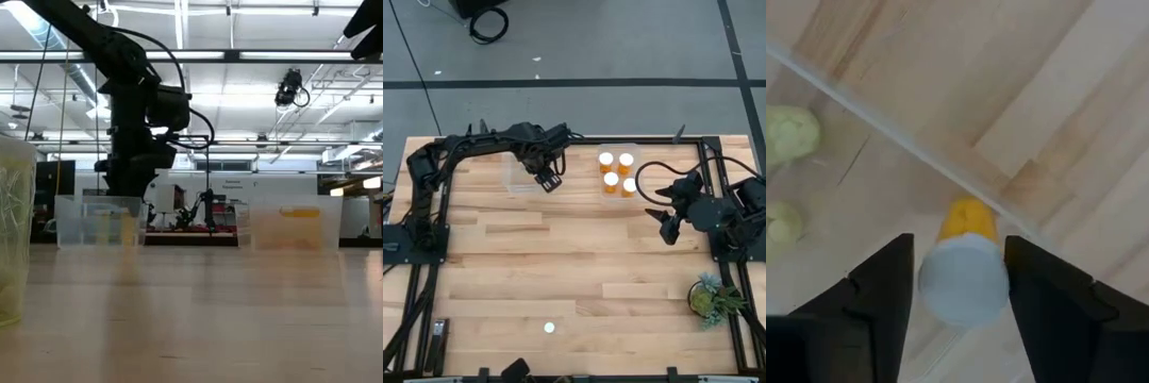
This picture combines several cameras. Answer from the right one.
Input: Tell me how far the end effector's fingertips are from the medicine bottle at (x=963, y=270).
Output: 1.9 centimeters.
